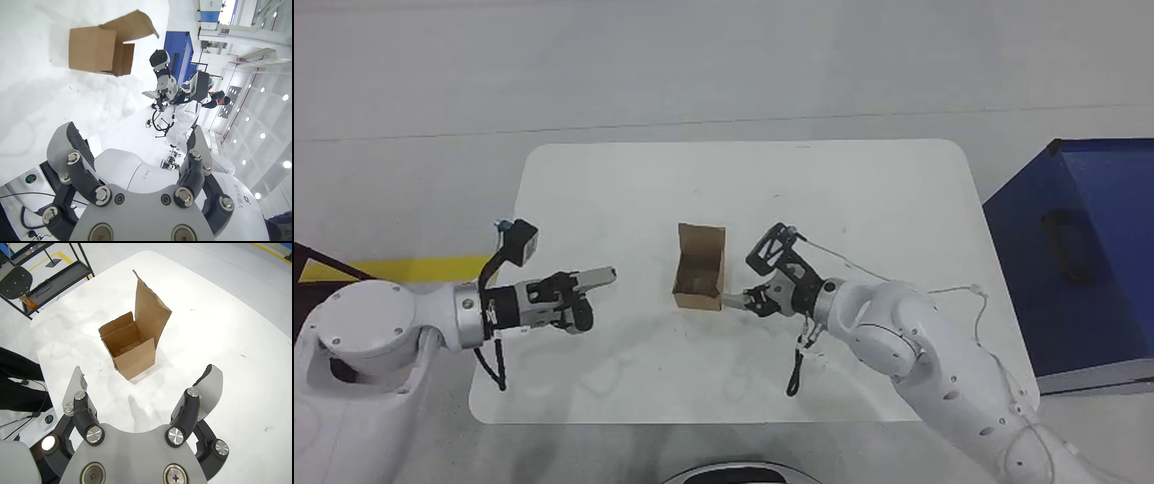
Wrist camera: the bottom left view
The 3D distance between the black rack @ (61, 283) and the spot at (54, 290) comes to 4 inches.
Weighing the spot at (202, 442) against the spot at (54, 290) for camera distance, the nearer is the spot at (202, 442).
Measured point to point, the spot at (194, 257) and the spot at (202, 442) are 84 inches apart.
